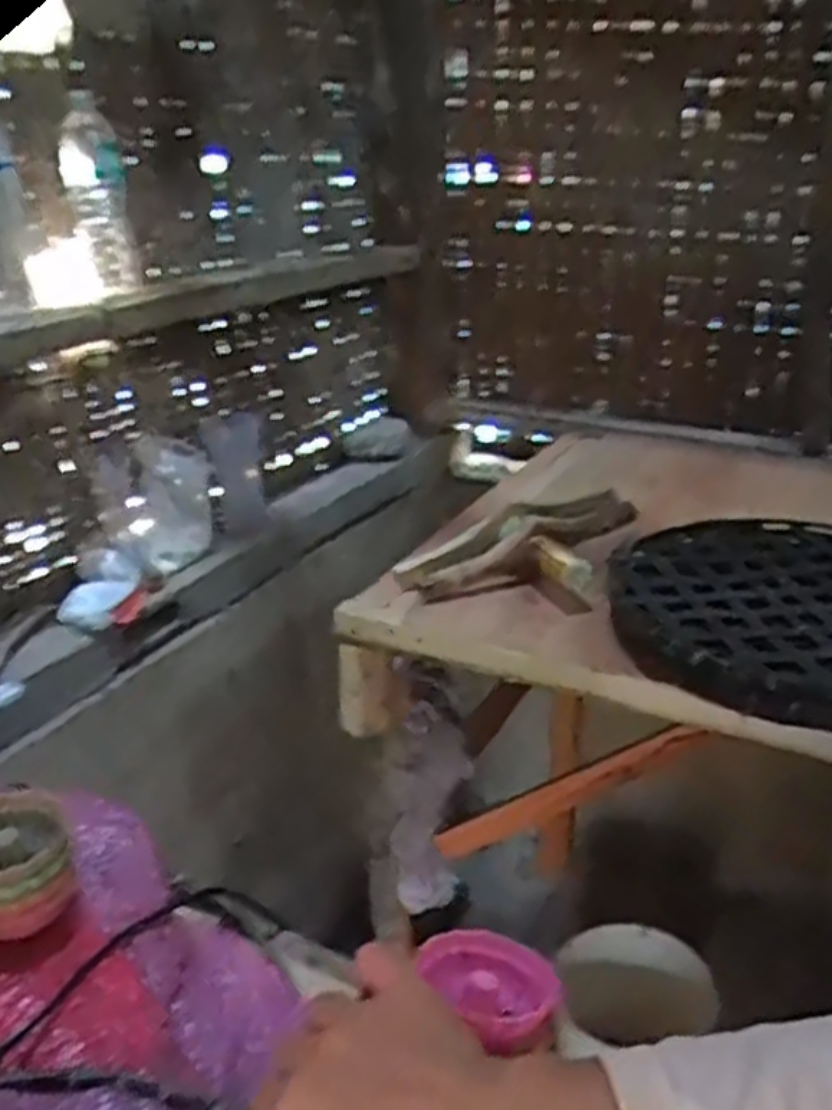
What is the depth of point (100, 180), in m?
1.158
